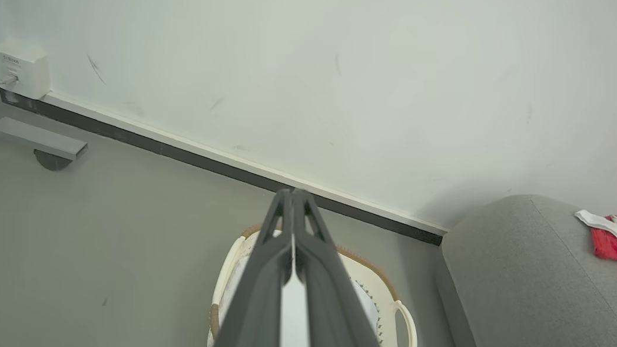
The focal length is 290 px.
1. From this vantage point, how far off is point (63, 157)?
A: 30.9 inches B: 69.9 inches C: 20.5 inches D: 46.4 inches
C: 20.5 inches
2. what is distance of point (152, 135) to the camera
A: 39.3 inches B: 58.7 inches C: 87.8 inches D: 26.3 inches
D: 26.3 inches
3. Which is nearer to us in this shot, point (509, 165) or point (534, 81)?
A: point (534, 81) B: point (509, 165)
A: point (534, 81)
